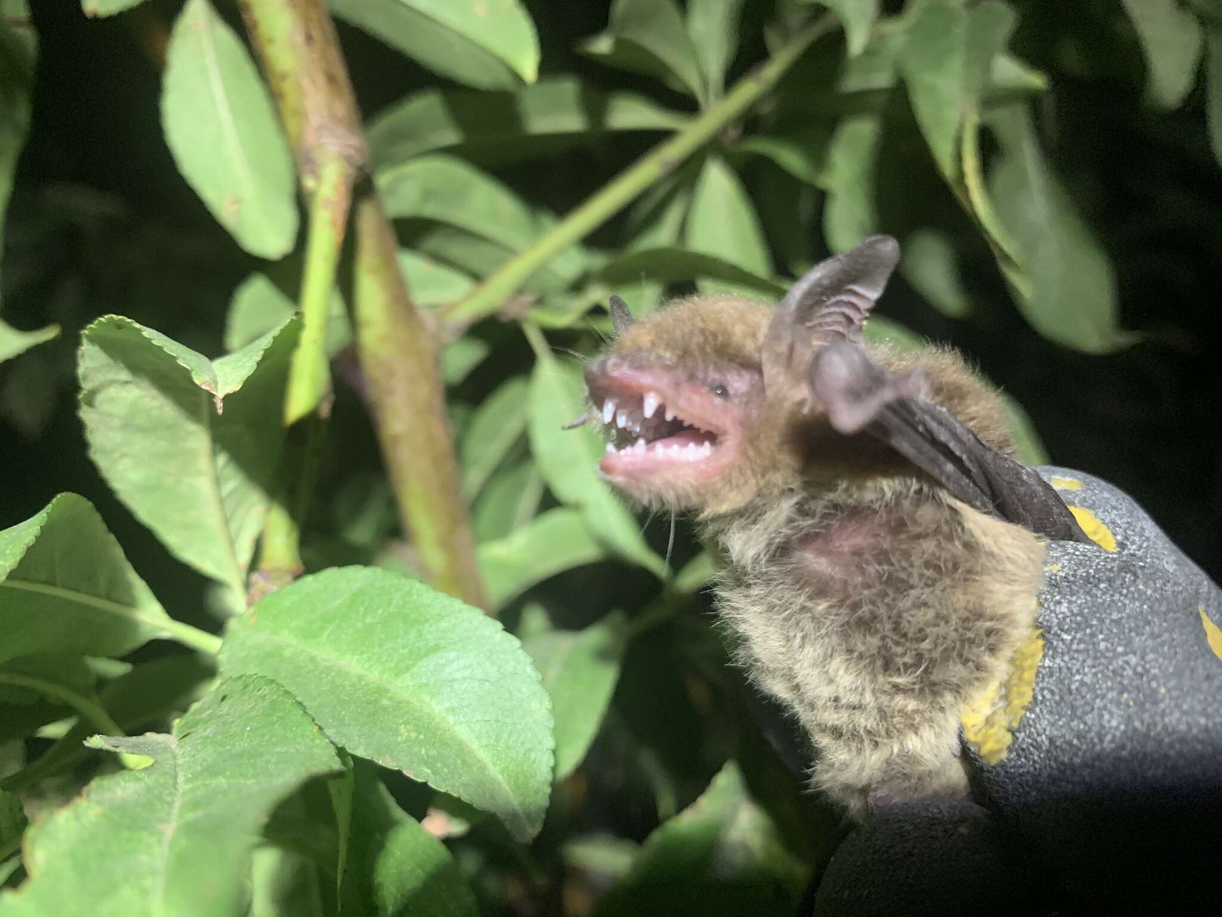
The real-world width of the bat at (840,510) is close to 3.0 cm.
The bat at (840,510) appears at a camera distance of 9.9 cm.
As the crow flies, the bat at (840,510) to the green leaf at (409,685) is 4.2 cm.
